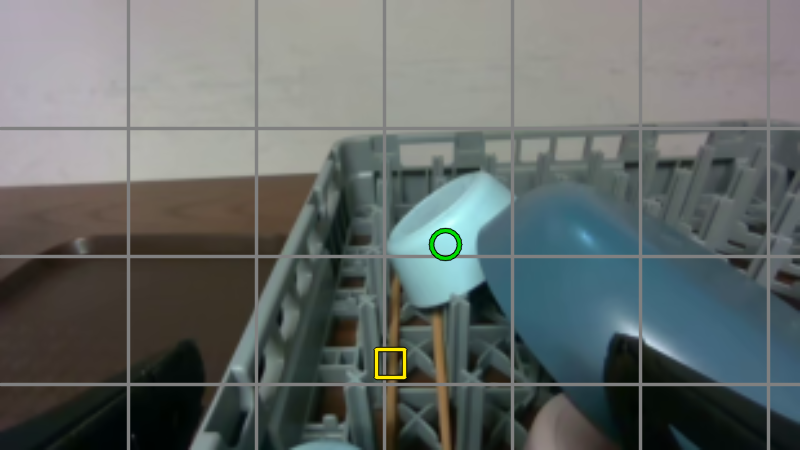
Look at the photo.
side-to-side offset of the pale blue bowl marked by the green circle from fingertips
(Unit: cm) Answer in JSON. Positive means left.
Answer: {"left_cm": -3.1}
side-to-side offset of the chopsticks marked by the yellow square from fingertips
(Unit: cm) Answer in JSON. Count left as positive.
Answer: {"left_cm": 0.5}
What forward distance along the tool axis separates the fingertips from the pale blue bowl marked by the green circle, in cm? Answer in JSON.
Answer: {"answer_cm": 16.3}
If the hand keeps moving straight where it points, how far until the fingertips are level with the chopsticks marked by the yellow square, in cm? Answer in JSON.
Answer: {"answer_cm": 14.3}
